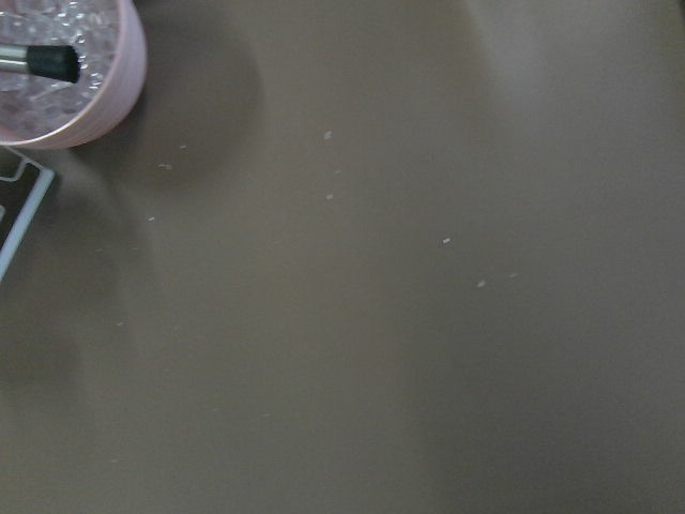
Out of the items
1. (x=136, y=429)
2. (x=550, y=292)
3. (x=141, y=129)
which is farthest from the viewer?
(x=141, y=129)

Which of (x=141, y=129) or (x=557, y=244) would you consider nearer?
(x=557, y=244)

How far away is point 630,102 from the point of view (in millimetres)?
429

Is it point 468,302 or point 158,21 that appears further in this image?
point 158,21

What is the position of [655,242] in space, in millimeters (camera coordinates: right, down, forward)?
(262, -15, 417)

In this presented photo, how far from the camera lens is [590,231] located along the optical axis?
423 mm

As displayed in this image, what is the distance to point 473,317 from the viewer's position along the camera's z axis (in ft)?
1.40

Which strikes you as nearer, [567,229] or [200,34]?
[567,229]

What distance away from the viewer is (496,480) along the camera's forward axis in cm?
41.2

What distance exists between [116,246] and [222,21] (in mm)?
239

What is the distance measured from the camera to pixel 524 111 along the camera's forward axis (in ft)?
1.44

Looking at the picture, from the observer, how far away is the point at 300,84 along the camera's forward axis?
0.47m

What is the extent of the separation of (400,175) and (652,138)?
0.707 feet

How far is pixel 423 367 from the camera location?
1.404 feet

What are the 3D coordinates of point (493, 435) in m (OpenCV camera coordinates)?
(0.126, 0.147, 0.416)

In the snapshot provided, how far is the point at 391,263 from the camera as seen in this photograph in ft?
1.44

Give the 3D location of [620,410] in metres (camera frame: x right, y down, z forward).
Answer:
(0.227, 0.123, 0.406)

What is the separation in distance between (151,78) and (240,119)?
0.10 m

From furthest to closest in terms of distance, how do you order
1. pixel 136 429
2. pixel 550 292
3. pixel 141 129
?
pixel 141 129 > pixel 136 429 > pixel 550 292

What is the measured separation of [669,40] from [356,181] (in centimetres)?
29.8

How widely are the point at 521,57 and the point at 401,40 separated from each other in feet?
0.36

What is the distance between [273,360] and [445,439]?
163 mm

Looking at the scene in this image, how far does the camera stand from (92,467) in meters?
0.45
